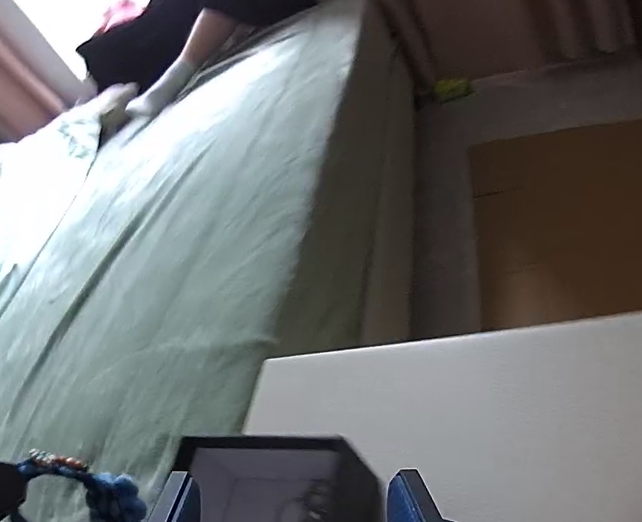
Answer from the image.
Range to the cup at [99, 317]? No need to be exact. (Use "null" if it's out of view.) null
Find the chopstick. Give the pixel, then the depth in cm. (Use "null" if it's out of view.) null
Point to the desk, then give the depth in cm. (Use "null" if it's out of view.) [554, 386], 23 centimeters
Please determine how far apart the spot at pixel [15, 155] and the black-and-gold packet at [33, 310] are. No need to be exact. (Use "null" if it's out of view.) null
